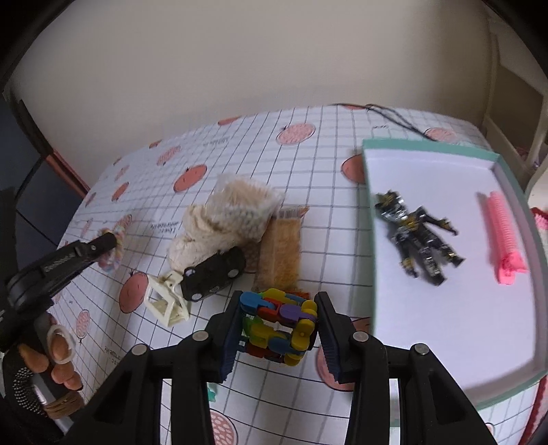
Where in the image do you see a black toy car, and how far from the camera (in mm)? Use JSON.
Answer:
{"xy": [214, 274], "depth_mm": 191}

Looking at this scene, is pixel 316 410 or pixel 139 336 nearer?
pixel 316 410

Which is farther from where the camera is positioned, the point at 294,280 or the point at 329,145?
the point at 329,145

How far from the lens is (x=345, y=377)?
0.064 m

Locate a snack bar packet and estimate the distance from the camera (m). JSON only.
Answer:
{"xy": [281, 253], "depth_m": 0.184}

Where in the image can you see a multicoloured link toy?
(277, 325)

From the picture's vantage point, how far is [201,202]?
11.53 inches

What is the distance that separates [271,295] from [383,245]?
128 mm

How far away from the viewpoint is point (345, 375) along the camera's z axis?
6.3cm

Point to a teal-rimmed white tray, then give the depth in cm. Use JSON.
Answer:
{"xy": [394, 308], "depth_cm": 15.1}

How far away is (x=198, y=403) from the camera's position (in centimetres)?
4.5

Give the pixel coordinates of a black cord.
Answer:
[394, 116]

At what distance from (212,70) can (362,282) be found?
562mm

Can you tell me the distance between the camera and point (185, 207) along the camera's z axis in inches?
11.73

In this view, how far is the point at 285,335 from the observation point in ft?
0.327

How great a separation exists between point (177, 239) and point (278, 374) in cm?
17.7

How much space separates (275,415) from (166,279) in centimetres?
16.5

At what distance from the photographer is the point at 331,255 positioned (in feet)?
0.641

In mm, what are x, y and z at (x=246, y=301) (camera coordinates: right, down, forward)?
(-16, 30, 101)

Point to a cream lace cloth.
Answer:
(199, 236)

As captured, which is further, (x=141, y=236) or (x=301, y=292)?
(x=141, y=236)

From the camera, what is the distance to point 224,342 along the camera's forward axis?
0.247ft

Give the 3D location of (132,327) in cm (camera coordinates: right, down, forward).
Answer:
(-19.3, 11.4, 21.2)
